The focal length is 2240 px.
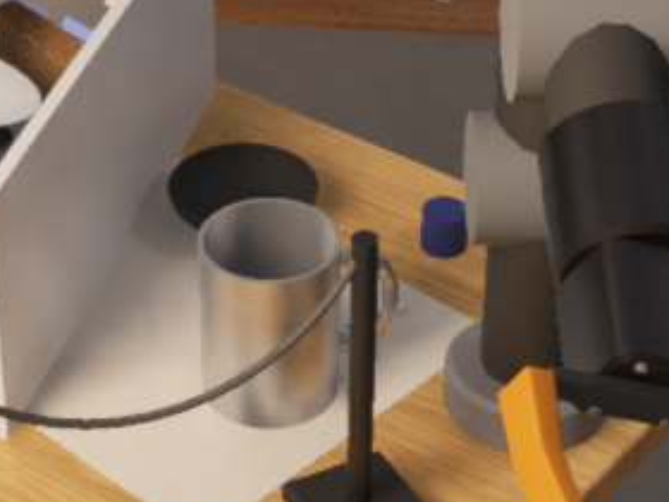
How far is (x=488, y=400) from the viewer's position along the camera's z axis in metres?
1.314

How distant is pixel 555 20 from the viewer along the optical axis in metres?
0.997

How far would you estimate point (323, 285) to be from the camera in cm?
129.6

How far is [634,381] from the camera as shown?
0.920 m

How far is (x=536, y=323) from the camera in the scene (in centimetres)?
129.2

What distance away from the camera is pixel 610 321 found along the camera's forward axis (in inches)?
36.07

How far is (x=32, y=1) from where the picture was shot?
57.80 inches

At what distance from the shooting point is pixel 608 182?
0.947 meters

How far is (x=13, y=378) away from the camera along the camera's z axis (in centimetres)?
132.2
